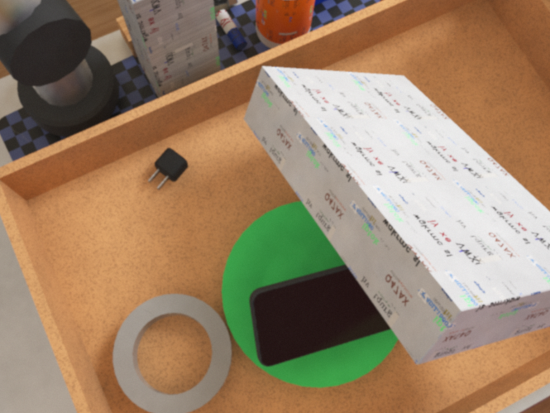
**Question:** From the viewpoint of this shot, is the phone at [311, 315] under 10 inches away?
**Answer:** no

**Question:** Between the surface at [543, 258] and the plug at [169, 166], which is further from where the shot was taken? Answer in a sentence.
**Answer:** The farther one is the plug at [169, 166].

**Question:** Please report the distance between the lens and the battery at [231, 30]. Tell me briefly.
**Answer:** Close to 26.5 inches.

**Question:** From this vantage point, how far off is the surface at [83, 166]? Tell me briefly.
**Answer:** Approximately 24.2 inches.

**Question:** How far is the surface at [262, 201] from where the picture was taken? Tell me briefly.
**Answer:** Close to 24.8 inches.

